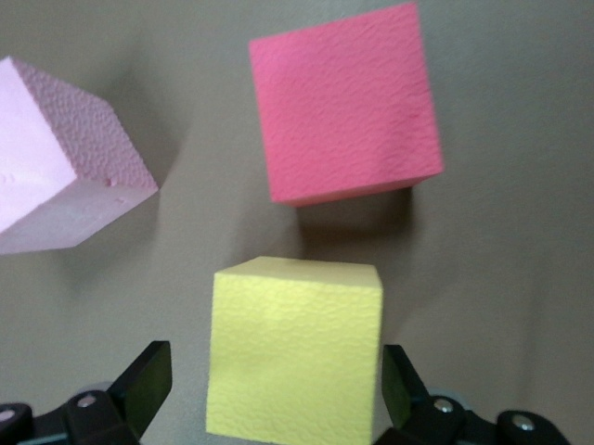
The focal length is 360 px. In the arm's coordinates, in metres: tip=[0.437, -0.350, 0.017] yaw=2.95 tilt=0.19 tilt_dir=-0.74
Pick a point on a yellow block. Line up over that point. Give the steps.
Yellow block: at (295, 348)
Going straight down, the gripper lands at: (277, 362)
Offset right in the image ≈ 0.016 m
Offset up in the image ≈ 0.019 m
Image right, in the arm's axes = (cos(yaw), sin(yaw)) = (cos(2.95), sin(2.95)) = (-0.982, 0.190)
Image up, in the arm's axes = (-sin(yaw), cos(yaw)) = (-0.190, -0.982)
Move = offset right × image right + offset up × image up = 0.016 × (-0.982, 0.190) + 0.019 × (-0.190, -0.982) = (-0.019, -0.016) m
Target = tip + move = (0.437, -0.350) + (-0.019, -0.016) = (0.418, -0.366) m
Distance to move = √((-0.019)² + (-0.016)²) = 0.025 m
Lined up to begin with (within 0.02 m)? 0.025 ≥ 0.02, so no
